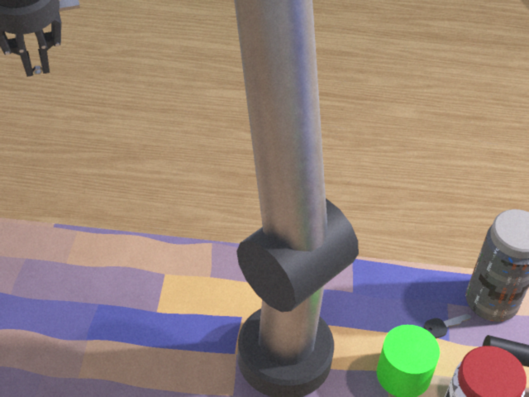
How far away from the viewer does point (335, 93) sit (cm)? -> 219.9
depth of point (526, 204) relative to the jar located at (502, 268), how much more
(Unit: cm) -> 102.2
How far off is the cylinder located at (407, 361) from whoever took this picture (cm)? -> 96.5
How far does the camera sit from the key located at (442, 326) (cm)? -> 104.9
